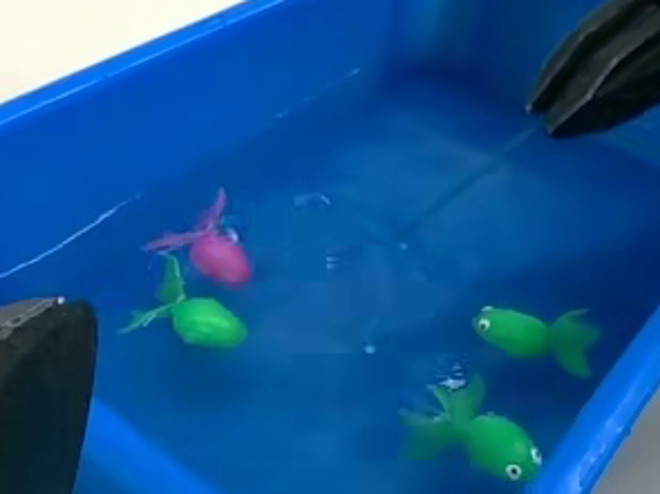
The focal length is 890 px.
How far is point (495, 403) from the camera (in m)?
0.274
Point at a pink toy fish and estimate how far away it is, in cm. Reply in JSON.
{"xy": [215, 249], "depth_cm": 31.0}
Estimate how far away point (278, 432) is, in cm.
26.8
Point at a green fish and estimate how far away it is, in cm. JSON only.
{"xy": [504, 327], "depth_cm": 29.2}
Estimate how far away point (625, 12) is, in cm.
27.7
